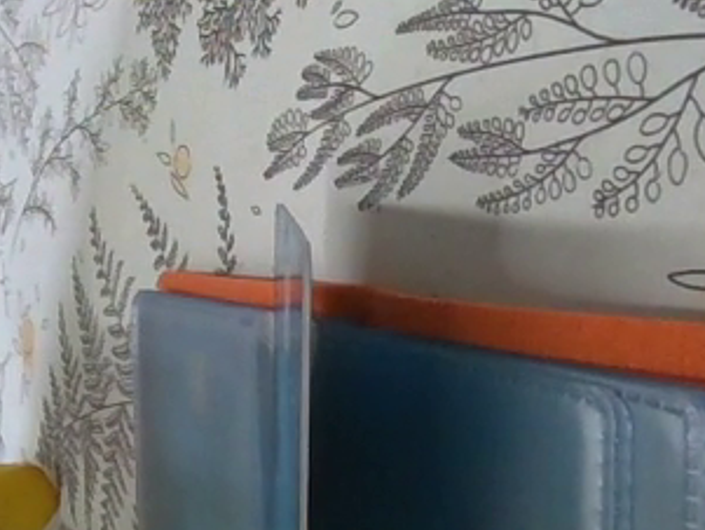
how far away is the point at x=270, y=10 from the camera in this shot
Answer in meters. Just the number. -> 0.159
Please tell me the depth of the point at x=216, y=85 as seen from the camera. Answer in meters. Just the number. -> 0.176
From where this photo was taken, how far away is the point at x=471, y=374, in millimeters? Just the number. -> 102
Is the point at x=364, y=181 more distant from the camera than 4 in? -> yes
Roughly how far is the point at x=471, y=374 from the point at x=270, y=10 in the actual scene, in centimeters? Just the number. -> 8.5
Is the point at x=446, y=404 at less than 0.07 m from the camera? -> no
